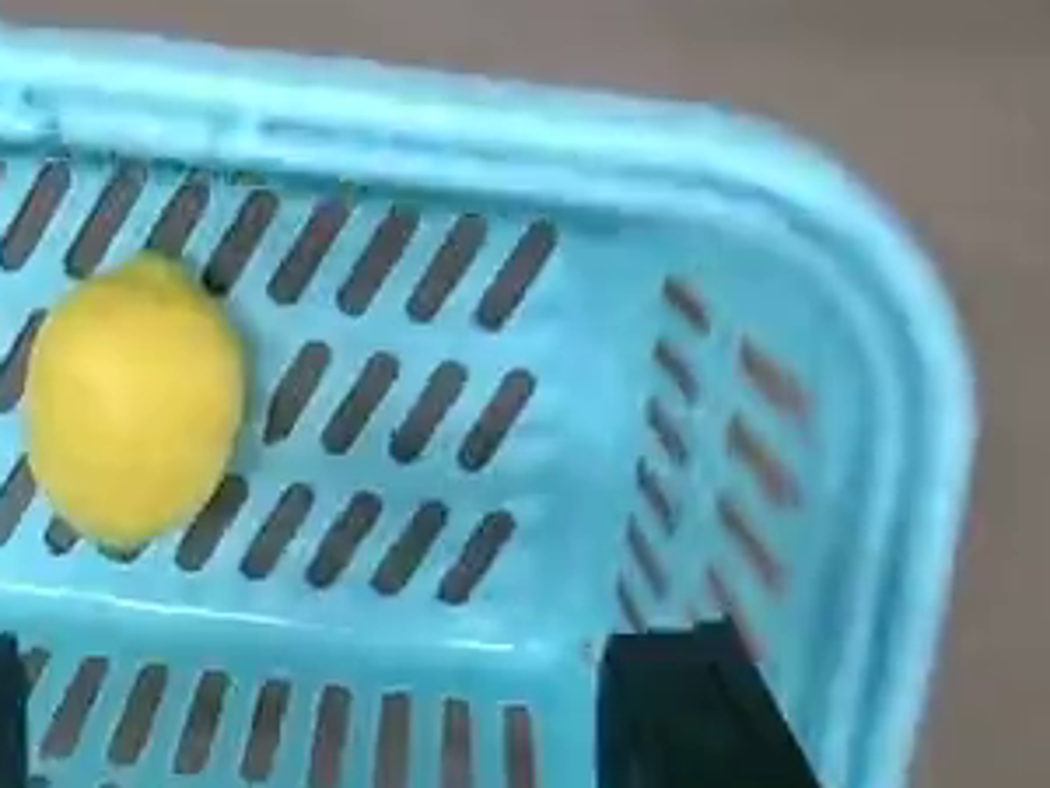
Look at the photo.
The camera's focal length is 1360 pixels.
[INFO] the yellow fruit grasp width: 0.070 m.
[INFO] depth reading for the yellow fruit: 0.378 m.
